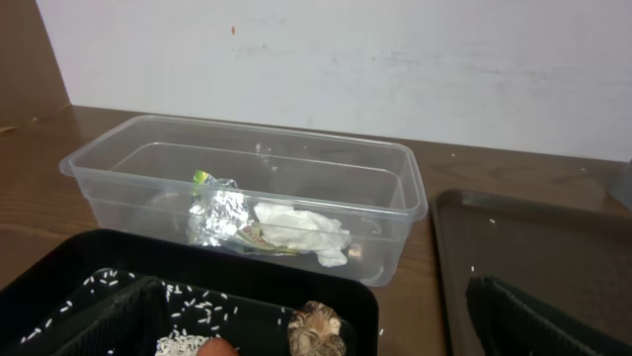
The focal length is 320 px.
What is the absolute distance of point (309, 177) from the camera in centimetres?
38.6

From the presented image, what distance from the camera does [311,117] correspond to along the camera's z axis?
1.994 feet

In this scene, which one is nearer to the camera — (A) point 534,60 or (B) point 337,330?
(B) point 337,330

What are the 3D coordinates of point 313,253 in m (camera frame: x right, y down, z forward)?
(-0.004, 0.069, 0.297)

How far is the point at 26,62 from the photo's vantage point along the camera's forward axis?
1.817 ft

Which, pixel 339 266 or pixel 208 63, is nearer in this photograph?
pixel 339 266

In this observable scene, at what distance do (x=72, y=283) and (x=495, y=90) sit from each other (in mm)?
640

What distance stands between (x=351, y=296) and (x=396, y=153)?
0.533 feet

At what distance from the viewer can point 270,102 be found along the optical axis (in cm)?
60.1

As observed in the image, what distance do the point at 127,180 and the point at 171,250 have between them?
7.1cm

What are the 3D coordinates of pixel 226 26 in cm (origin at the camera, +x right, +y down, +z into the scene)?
(-15.5, -25.8, 54.0)

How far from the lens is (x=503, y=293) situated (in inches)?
3.19

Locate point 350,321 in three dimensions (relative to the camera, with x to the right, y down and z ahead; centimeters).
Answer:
(2.6, 11.9, 26.7)

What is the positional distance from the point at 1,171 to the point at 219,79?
0.342 metres

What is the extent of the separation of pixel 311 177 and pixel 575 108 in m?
0.502

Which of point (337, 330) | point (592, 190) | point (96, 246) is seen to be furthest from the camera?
point (592, 190)

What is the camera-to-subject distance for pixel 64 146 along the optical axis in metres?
0.502

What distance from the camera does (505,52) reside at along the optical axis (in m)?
0.521

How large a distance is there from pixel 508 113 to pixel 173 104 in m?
0.624

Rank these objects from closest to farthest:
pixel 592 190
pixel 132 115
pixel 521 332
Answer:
pixel 521 332 < pixel 592 190 < pixel 132 115

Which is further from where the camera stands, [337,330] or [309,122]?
[309,122]

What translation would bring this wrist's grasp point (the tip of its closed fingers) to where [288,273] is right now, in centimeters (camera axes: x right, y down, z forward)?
(-2.4, 4.5, 17.2)

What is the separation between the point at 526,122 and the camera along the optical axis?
57.4 cm

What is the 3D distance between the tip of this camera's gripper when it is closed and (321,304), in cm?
18.6

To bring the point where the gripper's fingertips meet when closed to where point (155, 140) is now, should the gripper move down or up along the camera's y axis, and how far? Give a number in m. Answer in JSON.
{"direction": "up", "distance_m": 0.079}

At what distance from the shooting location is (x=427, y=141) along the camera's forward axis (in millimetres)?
607

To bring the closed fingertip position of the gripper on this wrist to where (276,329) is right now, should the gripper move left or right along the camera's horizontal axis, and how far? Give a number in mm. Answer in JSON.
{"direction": "left", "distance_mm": 34}
